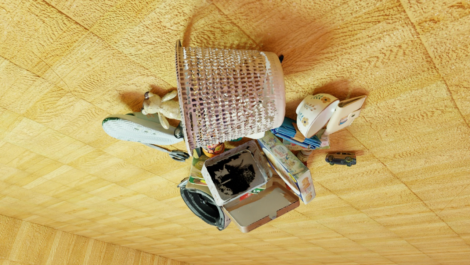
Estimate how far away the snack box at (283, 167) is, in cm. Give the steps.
Edge pixels: (261, 138), (315, 196)
Actual size across the view ≈ 22.5 cm
Size in the image = √((315 - 261)² + (196 - 138)²) = 79 px
Focal length ≈ 340 px
Distance = focal length · actual size / size in the image = 340 · 22.5 / 79 = 96.8 cm
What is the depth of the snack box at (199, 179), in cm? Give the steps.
Edge pixels: (191, 166), (265, 188)
Actual size across the view ≈ 24.4 cm
Size in the image = √((265 - 191)² + (188 - 166)²) = 77 px
Distance = focal length · actual size / size in the image = 340 · 24.4 / 77 = 107.7 cm
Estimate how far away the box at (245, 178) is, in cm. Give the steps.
Edge pixels: (221, 153), (272, 219)
Actual size across the view ≈ 23.5 cm
Size in the image = √((272 - 221)² + (219 - 153)²) = 83 px
Distance = focal length · actual size / size in the image = 340 · 23.5 / 83 = 96.3 cm
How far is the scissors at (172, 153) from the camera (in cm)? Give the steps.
Edge pixels: (141, 143), (187, 153)
Actual size across the view ≈ 15.4 cm
Size in the image = √((187 - 141)² + (153 - 143)²) = 47 px
Distance = focal length · actual size / size in the image = 340 · 15.4 / 47 = 111.4 cm
